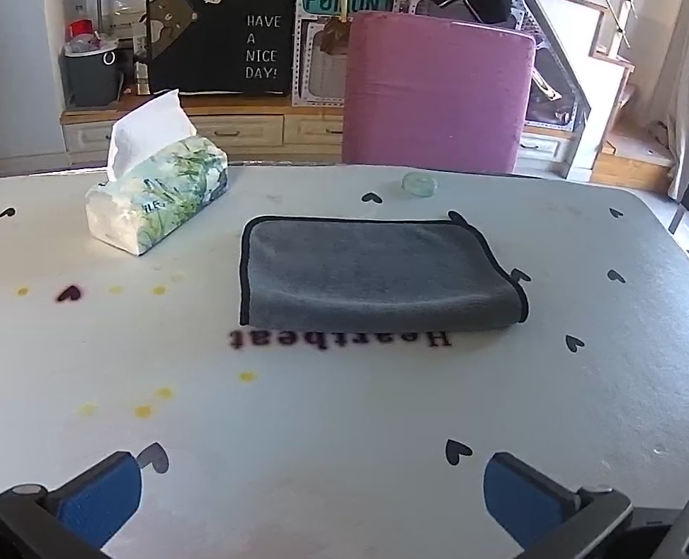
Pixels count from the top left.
the tissue box near (156, 201) camera range	55.2 centimetres
depth at the grey towel near (374, 272)	57.0 centimetres
the spot at pixel (353, 412) z-depth	44.1 centimetres
